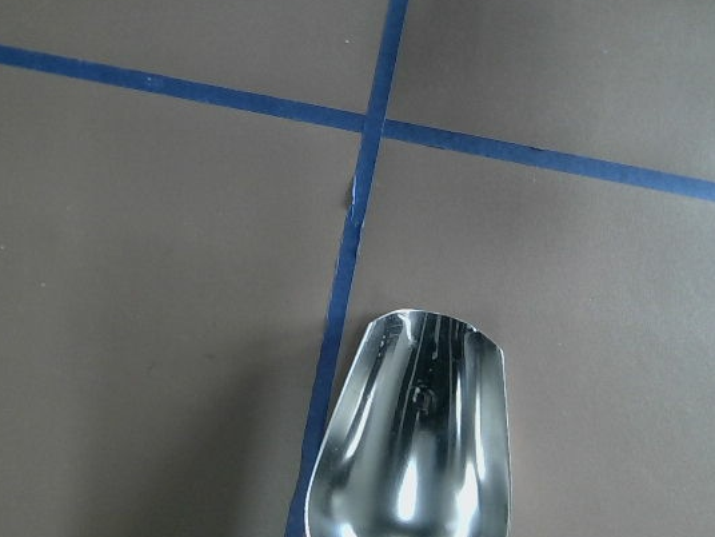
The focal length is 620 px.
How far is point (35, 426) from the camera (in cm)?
33.5
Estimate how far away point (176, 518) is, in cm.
33.6
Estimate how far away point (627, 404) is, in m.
0.338
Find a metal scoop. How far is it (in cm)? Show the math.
Location: (407, 504)
Edges: (314, 470), (508, 470)
Apparent size = 508 - 314 = 194 px
Physical size: about 10.0 cm
Distance from the camera = focal length * physical size / apparent size = 620 * 10.0 / 194 = 32.0 cm
